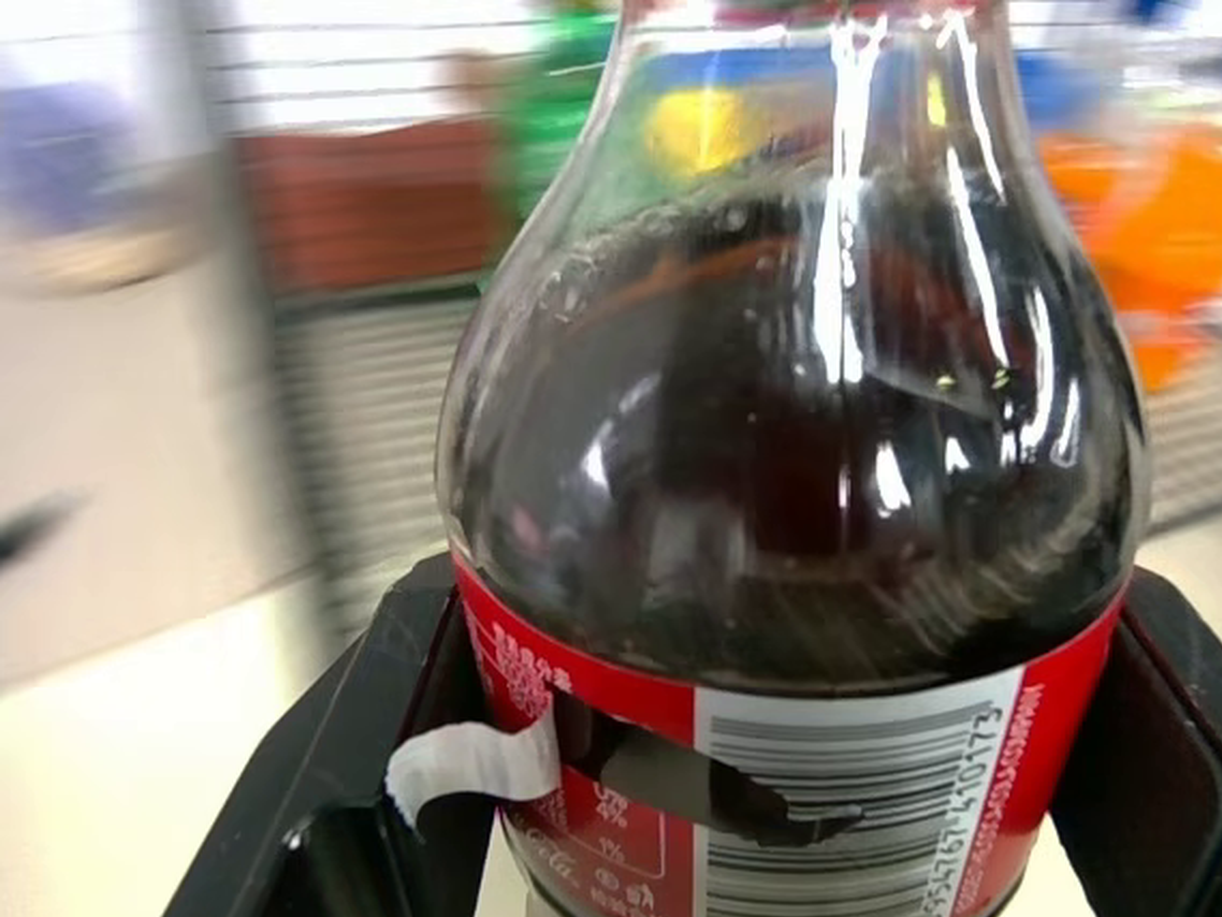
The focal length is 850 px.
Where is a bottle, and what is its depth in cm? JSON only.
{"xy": [799, 741], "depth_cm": 5.8}
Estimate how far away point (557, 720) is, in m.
0.063
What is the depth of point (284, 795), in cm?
6.0
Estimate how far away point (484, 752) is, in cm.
6.6
